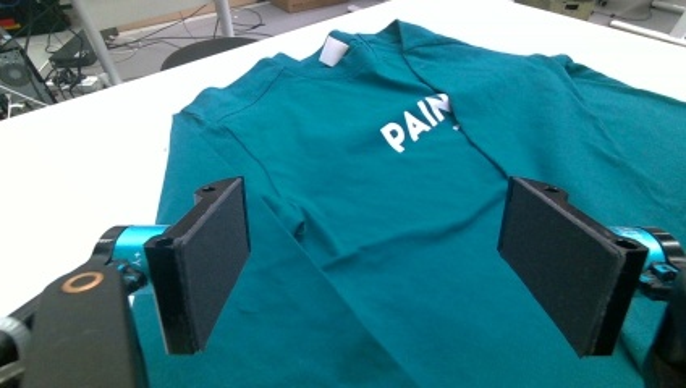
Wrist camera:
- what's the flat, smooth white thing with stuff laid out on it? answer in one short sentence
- it's a white table.
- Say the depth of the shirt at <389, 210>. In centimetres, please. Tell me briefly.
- Approximately 22.5 centimetres.
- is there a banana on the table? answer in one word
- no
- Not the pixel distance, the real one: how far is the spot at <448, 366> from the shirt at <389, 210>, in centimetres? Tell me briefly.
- That's roughly 9.6 centimetres.
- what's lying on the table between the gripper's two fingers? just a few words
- a teal shirt
